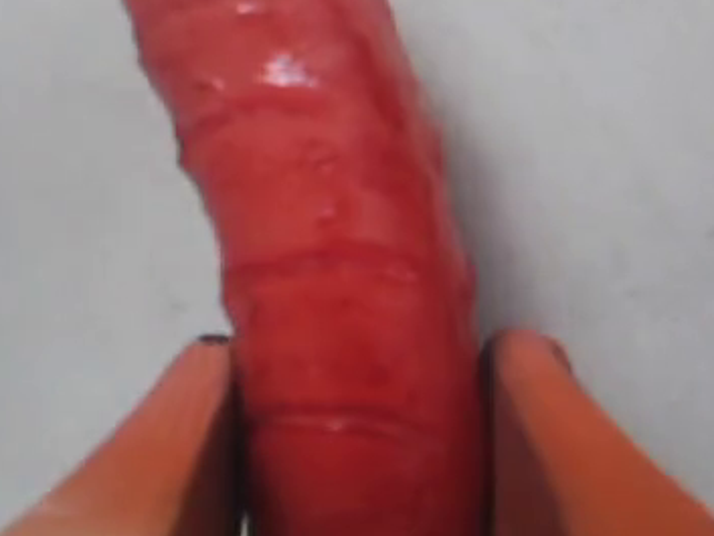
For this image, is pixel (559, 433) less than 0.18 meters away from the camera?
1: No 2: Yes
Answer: 2
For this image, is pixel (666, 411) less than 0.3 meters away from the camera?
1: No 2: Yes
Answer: 2
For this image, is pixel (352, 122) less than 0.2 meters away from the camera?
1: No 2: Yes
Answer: 2
